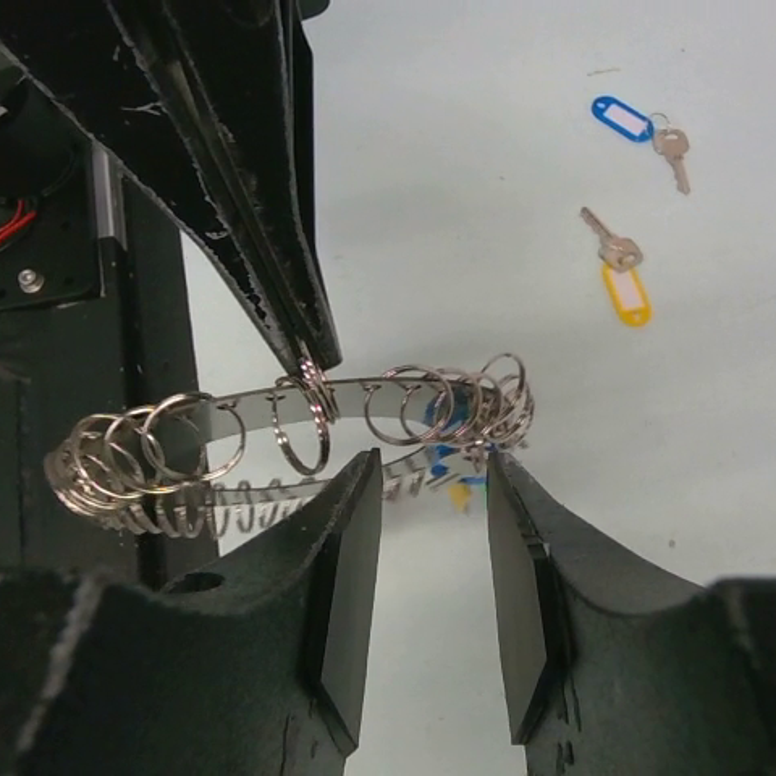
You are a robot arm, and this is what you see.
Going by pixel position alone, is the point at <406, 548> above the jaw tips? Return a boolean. False.
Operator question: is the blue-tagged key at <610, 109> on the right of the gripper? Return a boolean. True
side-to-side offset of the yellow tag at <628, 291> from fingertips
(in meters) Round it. Right by 0.12 m.
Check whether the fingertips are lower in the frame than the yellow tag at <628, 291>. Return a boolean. True.
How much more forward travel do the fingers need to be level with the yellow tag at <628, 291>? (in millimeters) 224 mm.
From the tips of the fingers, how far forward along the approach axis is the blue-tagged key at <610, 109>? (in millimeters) 360 mm.
